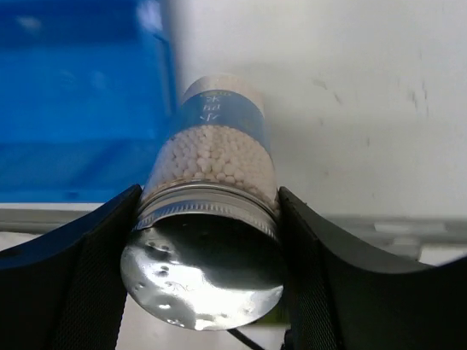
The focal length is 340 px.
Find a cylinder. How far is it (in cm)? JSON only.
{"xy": [203, 265], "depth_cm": 10.7}
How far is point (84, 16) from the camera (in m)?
0.315
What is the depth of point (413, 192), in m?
0.345
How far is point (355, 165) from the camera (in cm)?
34.2
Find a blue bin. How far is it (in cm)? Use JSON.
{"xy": [63, 102], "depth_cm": 34.9}
